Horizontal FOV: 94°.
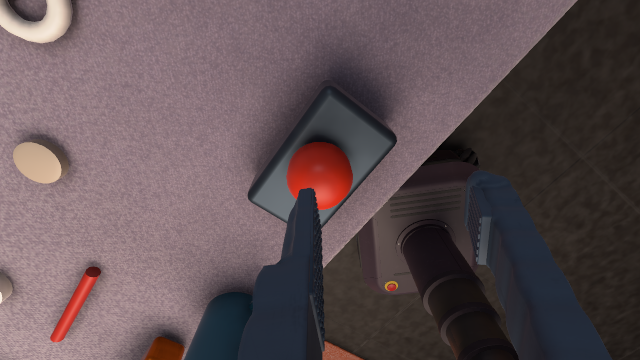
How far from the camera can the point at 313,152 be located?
0.780 ft

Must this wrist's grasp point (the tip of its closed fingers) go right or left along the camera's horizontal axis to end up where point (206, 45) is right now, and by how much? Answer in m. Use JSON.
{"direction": "left", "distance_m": 0.099}

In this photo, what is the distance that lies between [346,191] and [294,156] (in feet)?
0.169

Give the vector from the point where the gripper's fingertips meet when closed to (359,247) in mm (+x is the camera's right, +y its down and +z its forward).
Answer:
(142, 221, 878)

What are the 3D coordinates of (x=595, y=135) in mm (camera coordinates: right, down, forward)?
(973, -157, 1066)

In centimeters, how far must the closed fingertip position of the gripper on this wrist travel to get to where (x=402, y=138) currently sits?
14.8

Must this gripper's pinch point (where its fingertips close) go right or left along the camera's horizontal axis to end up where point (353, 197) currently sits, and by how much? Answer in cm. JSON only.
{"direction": "right", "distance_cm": 3.8}

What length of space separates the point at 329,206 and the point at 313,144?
2.07 inches

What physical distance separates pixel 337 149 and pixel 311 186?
4.0 cm

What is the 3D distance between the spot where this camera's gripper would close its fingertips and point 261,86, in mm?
144

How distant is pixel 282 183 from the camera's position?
27.0 cm

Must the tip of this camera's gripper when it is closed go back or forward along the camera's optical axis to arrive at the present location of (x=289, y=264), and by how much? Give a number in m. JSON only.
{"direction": "back", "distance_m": 0.074}

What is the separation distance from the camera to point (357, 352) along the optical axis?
1.544 meters

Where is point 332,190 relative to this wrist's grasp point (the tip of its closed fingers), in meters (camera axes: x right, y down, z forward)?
(0.011, -0.012, 0.033)

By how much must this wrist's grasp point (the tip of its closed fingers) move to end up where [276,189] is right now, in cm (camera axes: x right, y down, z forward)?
(-3.9, -1.2, 7.0)

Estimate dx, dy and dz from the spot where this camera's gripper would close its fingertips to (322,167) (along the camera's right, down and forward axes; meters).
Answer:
(0.003, -0.030, 0.028)

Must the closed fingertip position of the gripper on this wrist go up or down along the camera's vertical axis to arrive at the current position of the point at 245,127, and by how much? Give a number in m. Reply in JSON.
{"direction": "up", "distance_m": 0.072}

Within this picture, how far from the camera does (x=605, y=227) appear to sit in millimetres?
1237

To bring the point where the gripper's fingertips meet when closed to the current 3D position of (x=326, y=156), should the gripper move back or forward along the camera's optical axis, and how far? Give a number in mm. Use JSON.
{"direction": "forward", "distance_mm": 33}

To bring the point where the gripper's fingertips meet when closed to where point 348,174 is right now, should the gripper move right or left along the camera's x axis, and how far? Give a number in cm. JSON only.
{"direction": "right", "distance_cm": 2.4}
